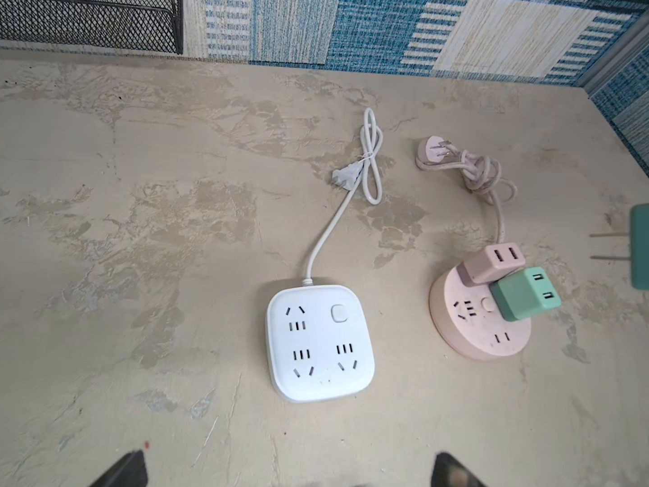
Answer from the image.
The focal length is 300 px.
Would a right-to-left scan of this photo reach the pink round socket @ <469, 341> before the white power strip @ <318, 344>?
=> Yes.
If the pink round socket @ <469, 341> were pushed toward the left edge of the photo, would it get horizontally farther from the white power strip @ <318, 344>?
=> No.
